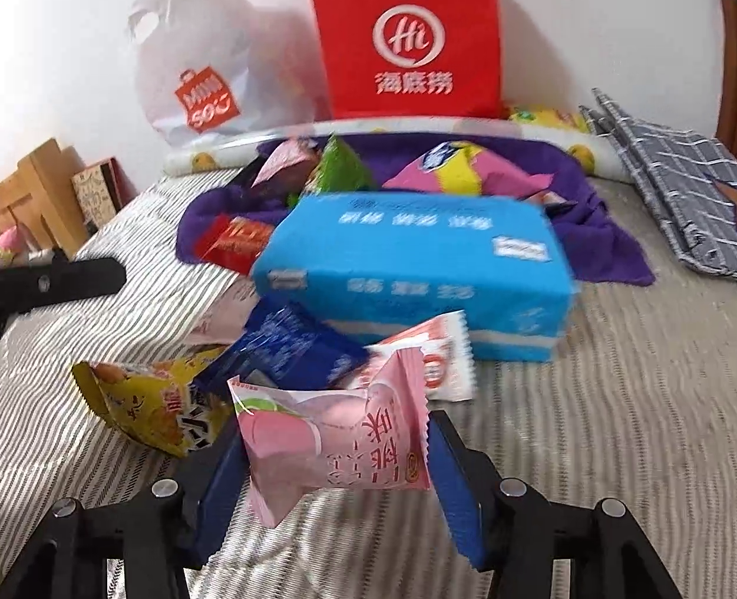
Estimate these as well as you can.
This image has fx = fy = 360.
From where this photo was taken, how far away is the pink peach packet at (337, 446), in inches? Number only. 3.8
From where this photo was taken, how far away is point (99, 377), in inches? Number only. 4.7
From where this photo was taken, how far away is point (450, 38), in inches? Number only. 13.6
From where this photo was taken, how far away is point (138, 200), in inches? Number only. 17.3
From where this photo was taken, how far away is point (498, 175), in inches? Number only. 9.7
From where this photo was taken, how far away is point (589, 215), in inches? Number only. 9.5
